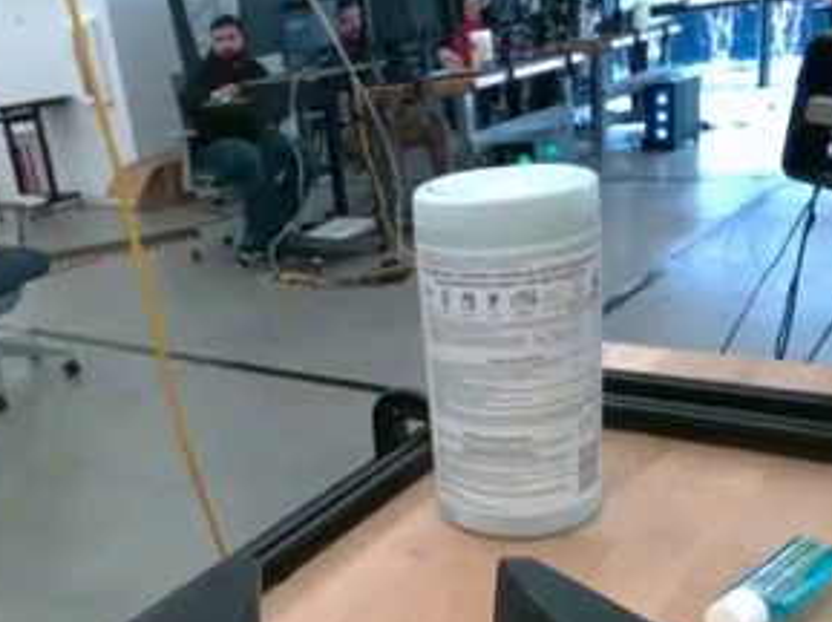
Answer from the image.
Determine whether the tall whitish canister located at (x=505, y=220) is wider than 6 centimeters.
yes
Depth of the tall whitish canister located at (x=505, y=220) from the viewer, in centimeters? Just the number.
50.3
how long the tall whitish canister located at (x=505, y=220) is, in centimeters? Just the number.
21.8
